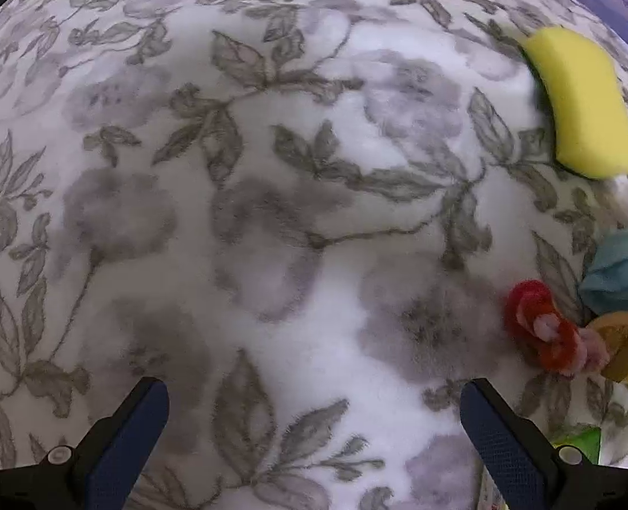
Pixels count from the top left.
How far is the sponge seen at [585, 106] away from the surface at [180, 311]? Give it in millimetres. 240mm or so.
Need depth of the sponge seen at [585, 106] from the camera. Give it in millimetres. The sponge seen at [585, 106] sits about 144mm away.
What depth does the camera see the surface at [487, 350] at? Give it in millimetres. 142mm.
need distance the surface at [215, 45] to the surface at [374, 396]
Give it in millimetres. Roughly 207mm in a straight line.
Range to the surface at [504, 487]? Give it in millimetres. Approximately 68mm.
